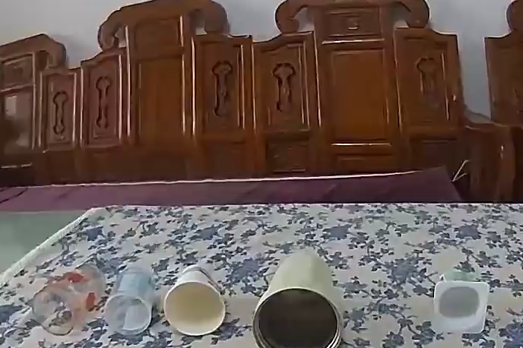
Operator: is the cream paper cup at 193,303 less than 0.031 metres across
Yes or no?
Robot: no
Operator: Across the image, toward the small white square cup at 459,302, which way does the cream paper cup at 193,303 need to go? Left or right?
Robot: right
